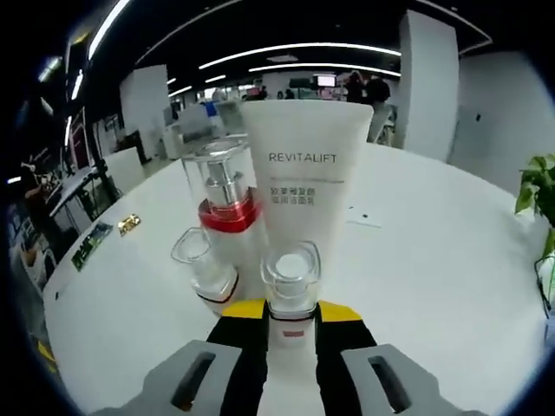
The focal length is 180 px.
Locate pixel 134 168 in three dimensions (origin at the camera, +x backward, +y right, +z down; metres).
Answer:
(-1.376, -1.633, -0.514)

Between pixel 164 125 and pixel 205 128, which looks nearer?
pixel 205 128

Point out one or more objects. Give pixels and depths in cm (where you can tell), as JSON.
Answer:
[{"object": "tall white tube marked REVITALIFT", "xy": [302, 173], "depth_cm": 8.5}, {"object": "plant", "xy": [538, 195]}, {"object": "red band", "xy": [227, 204]}, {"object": "low clear-capped bottle", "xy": [201, 267]}, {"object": "white table", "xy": [416, 277], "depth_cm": 19.7}, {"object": "clear cap", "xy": [291, 276]}]

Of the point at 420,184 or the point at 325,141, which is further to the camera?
the point at 420,184

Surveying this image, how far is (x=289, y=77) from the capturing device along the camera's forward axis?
4.00m

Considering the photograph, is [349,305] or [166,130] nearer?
[349,305]

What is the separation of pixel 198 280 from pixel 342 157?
0.358 ft

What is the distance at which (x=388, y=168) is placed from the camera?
49.6 cm

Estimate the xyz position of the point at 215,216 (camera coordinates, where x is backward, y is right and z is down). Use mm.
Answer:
(-104, -44, 0)

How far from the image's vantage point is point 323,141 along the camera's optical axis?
7.7 centimetres

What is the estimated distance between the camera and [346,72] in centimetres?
357.7

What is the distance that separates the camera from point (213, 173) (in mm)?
94

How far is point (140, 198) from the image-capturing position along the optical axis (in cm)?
39.6

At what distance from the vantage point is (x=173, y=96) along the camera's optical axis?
359.3cm

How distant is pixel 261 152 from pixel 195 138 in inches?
107.07

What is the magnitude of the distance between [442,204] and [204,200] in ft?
1.60

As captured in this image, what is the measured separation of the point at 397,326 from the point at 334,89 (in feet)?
16.87

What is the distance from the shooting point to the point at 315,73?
12.367 feet
